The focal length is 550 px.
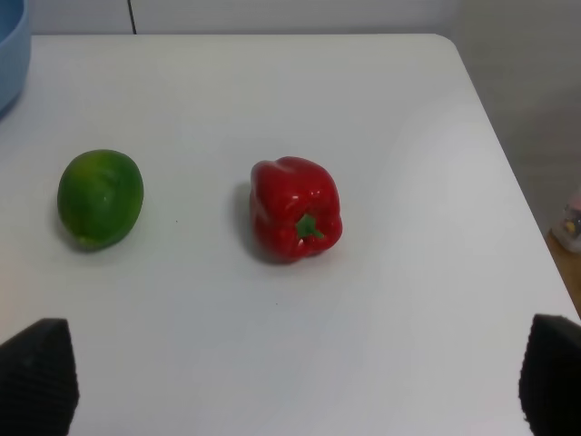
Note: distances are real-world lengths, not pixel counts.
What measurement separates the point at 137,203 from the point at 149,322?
0.318 feet

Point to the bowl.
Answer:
[10, 54]

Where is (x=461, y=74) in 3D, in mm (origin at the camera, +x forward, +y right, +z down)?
(622, 195, -165)

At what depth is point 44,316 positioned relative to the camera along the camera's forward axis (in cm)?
40.6

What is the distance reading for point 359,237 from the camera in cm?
47.1

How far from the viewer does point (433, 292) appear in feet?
1.435

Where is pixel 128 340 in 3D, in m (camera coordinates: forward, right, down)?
(0.399, -0.116, 0.086)

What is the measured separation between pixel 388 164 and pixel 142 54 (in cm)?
30.2

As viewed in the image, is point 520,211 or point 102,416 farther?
point 520,211

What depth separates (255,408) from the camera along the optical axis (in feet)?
1.224

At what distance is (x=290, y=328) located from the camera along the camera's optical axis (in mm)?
413

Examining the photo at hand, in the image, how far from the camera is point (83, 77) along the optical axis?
583 millimetres

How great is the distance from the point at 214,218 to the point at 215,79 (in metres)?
0.194

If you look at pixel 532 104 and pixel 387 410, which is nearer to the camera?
pixel 387 410

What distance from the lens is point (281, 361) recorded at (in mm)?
395

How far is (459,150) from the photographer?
0.544m

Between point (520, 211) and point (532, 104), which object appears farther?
point (532, 104)

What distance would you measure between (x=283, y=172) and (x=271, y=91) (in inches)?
7.32
